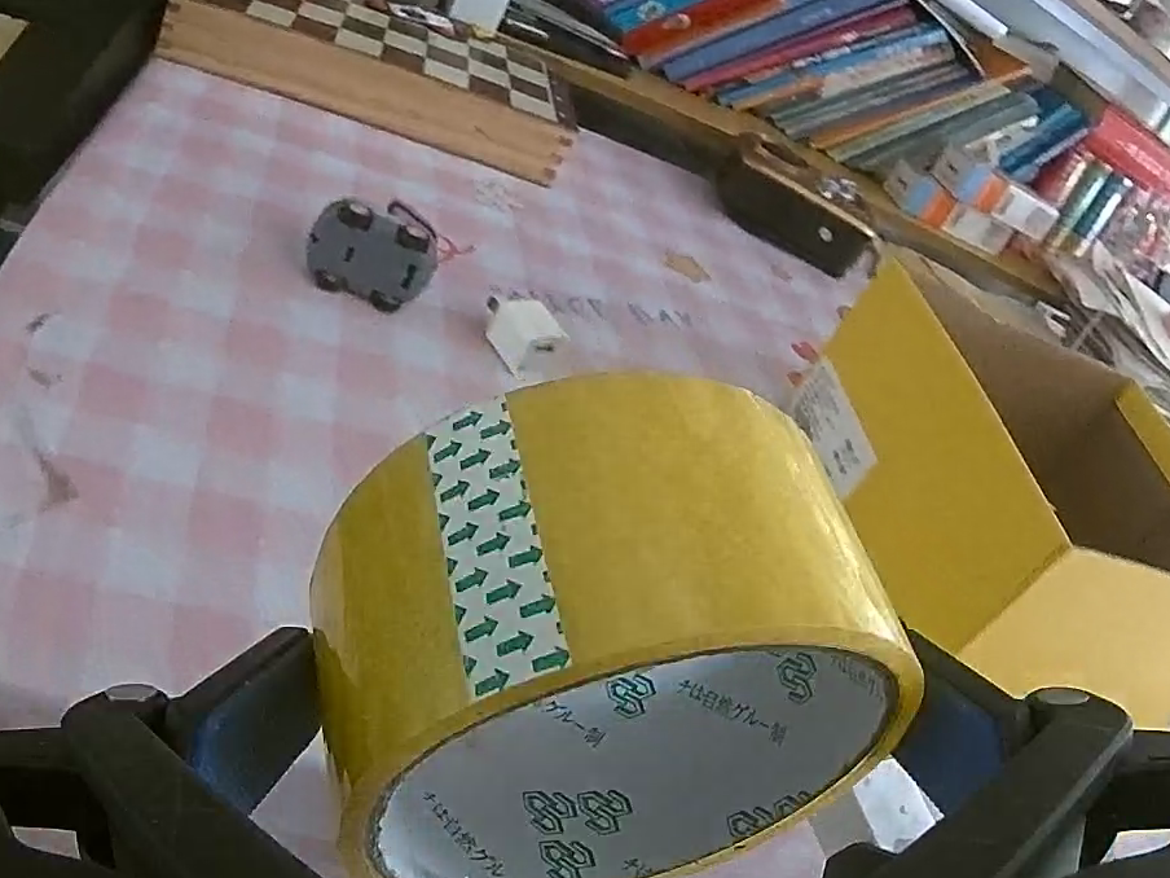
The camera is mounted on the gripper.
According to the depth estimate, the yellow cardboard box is 14.3 in from the camera.
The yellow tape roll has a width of 2.7 in.
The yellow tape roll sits 3.7 in from the camera.
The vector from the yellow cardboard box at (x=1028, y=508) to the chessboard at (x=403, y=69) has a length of 17.4 in.
